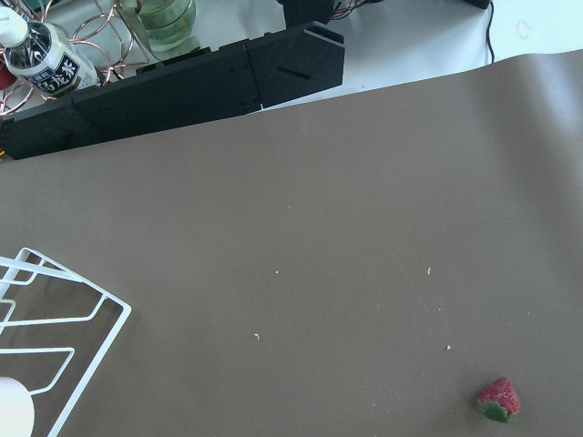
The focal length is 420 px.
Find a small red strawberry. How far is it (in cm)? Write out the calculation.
Position in the image: (498, 402)
Opposite edges: (481, 412), (516, 395)
Apparent span = sqrt((516 - 481)**2 + (412 - 395)**2) = 39 px
True span ~ 3.2 cm
Depth = focal length * true span / apparent span = 420 * 3.2 / 39 = 34.5 cm
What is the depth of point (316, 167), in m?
0.440
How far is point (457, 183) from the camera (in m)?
0.425
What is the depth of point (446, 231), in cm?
41.4
